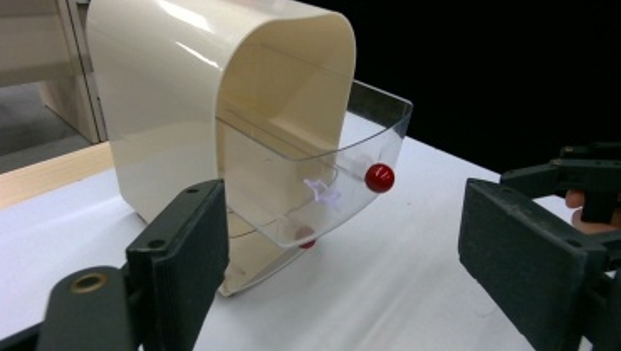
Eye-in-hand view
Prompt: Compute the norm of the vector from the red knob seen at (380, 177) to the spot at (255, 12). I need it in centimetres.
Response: 11.3 centimetres.

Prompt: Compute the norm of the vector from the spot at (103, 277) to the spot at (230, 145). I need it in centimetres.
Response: 13.5 centimetres.

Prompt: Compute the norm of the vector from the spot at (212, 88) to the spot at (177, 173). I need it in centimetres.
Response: 8.4 centimetres.

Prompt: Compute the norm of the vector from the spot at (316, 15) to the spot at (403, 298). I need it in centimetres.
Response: 23.9 centimetres.

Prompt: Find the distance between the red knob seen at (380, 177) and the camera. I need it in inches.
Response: 8.2 inches.

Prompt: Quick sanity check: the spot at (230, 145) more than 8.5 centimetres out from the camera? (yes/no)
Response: Yes.

